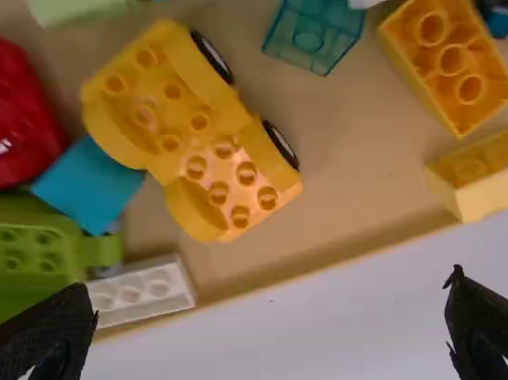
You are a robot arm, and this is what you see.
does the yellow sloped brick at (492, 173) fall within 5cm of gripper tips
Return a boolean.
False
